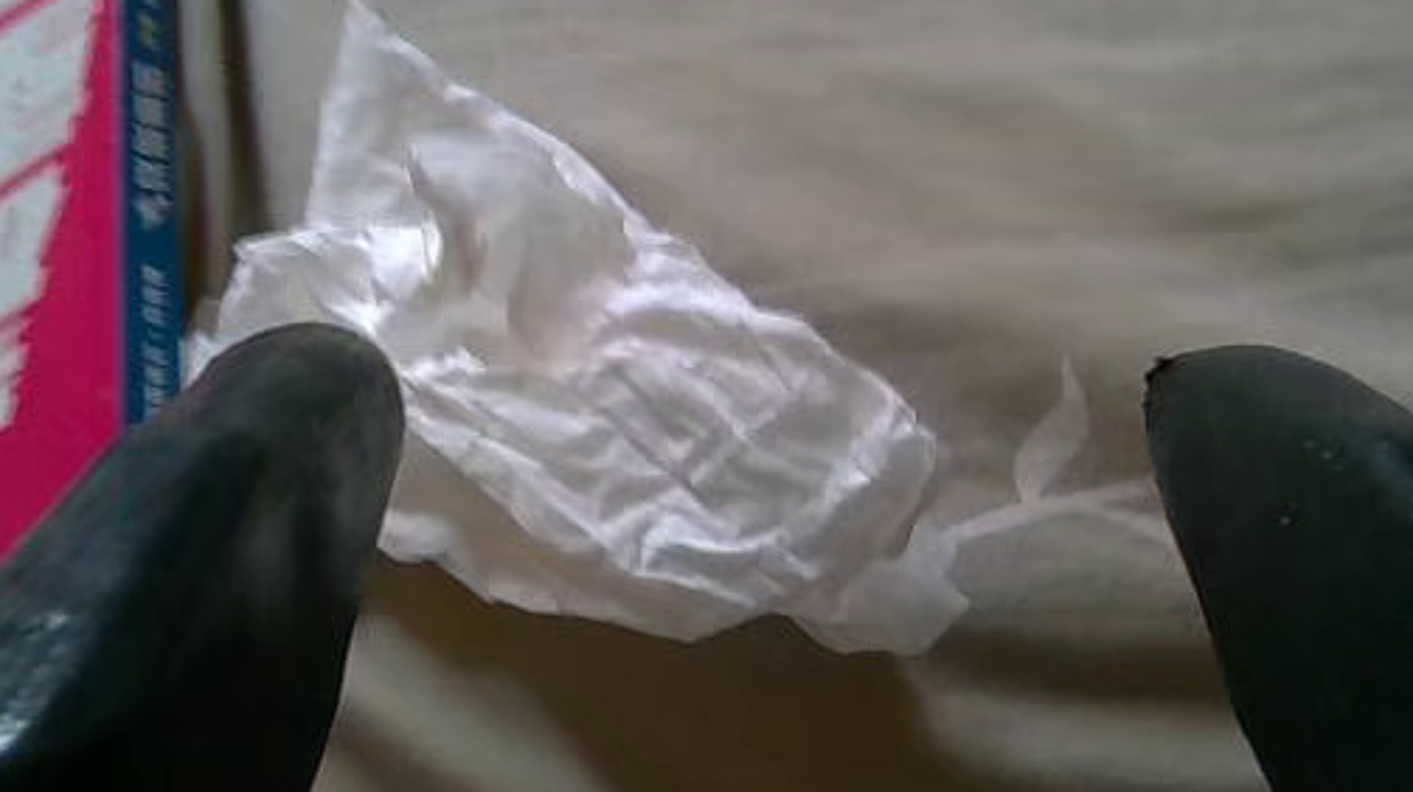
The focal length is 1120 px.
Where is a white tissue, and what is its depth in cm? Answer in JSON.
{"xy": [641, 450], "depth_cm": 14.0}
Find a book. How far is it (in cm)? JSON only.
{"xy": [18, 66], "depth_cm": 18.5}
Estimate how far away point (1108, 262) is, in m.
0.18
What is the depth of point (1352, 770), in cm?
7.2
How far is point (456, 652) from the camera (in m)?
0.17
